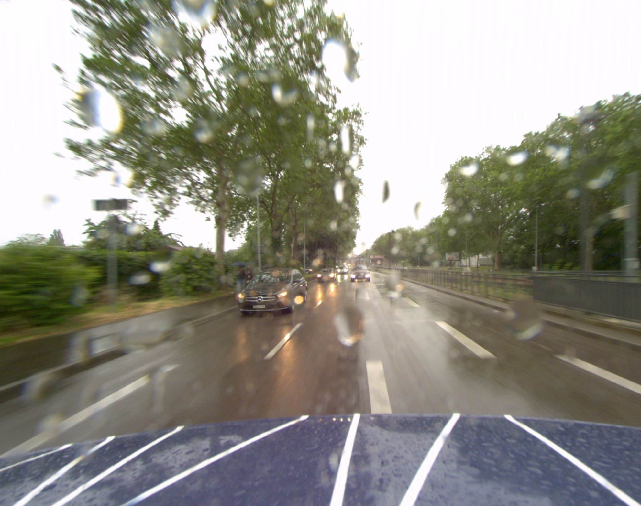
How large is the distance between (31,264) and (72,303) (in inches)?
46.2

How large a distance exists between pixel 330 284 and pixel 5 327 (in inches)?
798

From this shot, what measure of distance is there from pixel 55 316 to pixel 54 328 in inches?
13.4

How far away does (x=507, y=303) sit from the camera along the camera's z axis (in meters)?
9.24

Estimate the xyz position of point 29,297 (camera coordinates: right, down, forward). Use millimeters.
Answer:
(-6290, 1012, 7317)

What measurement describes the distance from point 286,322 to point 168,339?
3.05m

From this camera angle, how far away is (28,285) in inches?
289

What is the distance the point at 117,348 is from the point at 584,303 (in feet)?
33.0

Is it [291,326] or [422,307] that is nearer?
[291,326]

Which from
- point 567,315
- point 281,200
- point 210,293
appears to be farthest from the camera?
point 281,200

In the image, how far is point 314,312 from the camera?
10.7 meters

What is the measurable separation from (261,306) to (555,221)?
4806 cm

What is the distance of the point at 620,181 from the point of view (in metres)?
22.1

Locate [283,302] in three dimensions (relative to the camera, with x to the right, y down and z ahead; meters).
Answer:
(-1.14, 1.65, 9.79)

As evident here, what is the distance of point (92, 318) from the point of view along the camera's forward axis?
29.9 feet

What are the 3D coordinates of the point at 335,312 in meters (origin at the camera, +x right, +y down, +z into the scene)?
(0.62, 2.15, 10.53)

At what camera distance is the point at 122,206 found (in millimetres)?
9340

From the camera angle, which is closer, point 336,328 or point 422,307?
point 336,328

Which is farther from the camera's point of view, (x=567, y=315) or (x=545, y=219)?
(x=545, y=219)

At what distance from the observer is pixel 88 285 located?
7.98 m

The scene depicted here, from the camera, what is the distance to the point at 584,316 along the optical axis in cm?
588

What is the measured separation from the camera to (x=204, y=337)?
7777 millimetres

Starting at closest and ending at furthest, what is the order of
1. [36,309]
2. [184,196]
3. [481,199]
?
[36,309] < [184,196] < [481,199]
